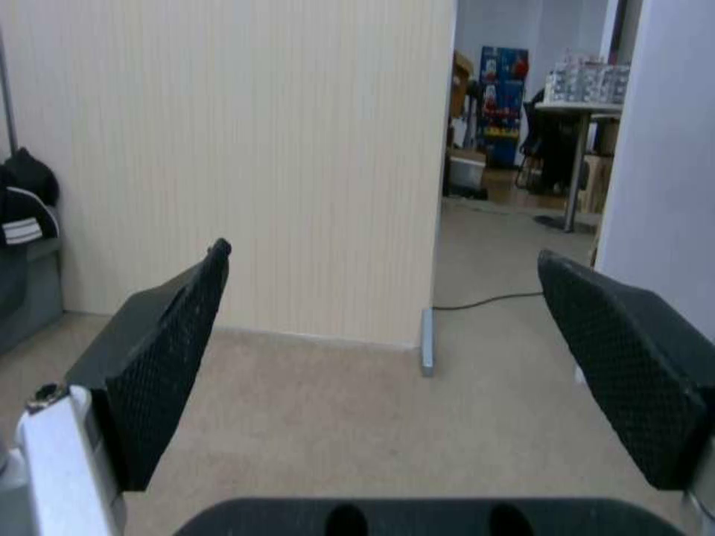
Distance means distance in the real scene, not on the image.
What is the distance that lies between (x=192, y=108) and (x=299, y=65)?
0.325m

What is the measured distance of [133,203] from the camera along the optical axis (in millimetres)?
1112

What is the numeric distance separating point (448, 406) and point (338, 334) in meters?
0.389

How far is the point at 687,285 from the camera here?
976 millimetres

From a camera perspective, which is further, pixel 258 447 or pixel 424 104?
pixel 424 104

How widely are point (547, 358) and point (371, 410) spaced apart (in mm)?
631

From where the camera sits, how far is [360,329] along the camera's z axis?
115.6 cm

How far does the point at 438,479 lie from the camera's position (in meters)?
0.732

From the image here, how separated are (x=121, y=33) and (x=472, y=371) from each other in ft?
4.051

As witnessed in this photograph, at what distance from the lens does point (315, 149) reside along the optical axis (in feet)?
3.453

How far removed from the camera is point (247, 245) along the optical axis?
1.121 meters

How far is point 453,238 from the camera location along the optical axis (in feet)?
7.603

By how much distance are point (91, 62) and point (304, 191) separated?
0.669 m

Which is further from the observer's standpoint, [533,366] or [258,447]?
[533,366]

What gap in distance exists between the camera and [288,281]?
1136 millimetres

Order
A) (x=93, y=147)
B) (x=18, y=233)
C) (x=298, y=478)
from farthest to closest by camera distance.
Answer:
(x=93, y=147)
(x=18, y=233)
(x=298, y=478)

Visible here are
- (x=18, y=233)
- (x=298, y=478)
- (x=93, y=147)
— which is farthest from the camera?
(x=93, y=147)

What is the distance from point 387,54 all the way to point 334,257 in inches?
17.93

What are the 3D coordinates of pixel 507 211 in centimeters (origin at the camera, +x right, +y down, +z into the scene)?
(131.7, -38.9, 325.0)

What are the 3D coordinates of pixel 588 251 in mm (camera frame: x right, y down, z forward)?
(1452, -82, 2302)

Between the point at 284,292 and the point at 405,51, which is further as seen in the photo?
the point at 284,292

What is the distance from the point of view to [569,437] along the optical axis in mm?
860

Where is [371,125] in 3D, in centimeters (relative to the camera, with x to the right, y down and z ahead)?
(3.2, -30.4, 103.1)
